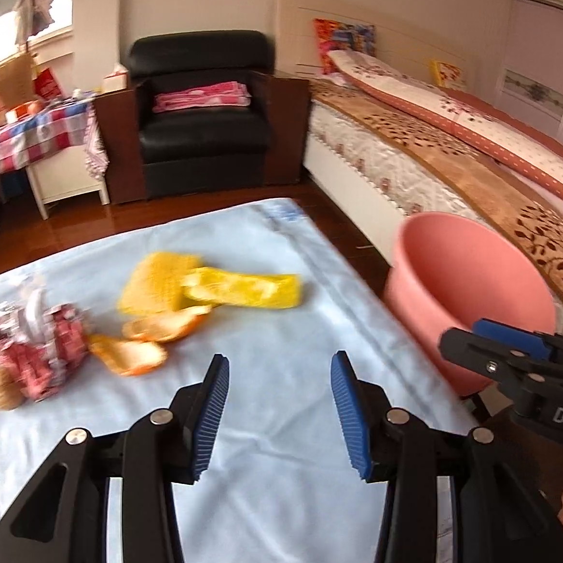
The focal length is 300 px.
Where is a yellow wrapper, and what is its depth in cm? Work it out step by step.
Location: (212, 285)
Opposite edges: (181, 283), (301, 293)
Apparent size = √((301 - 181)² + (293 - 283)²) = 120 px
Physical size ≈ 9.9 cm
Distance from the camera = focal length × physical size / apparent size = 300 × 9.9 / 120 = 24.8 cm
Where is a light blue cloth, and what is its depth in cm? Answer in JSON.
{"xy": [279, 514], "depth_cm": 14.4}
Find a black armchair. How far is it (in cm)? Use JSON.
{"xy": [194, 150], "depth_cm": 112.2}
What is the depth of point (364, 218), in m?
1.005
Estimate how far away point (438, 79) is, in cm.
157.8
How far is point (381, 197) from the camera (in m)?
0.883
